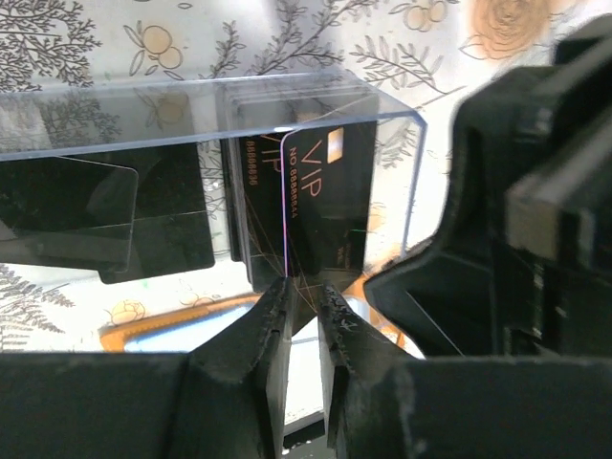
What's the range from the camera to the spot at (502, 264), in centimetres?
~7.9 cm
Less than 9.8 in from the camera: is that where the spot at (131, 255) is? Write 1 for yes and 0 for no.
1
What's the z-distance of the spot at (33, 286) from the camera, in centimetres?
~19.3 cm
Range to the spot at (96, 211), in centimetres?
~17.7 cm
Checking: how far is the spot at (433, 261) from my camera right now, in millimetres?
~113 mm
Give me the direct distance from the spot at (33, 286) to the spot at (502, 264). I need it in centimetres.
~20.3 cm
